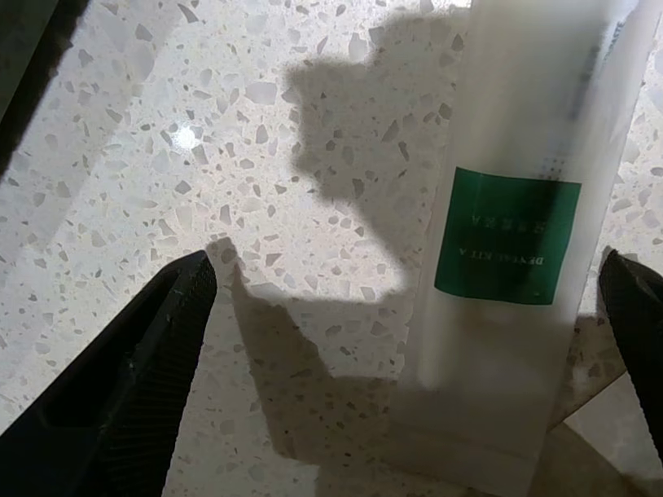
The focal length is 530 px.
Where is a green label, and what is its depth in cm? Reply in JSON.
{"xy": [511, 214], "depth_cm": 11.9}
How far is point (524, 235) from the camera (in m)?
0.120
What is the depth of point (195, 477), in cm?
17.4
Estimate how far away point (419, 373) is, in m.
0.144
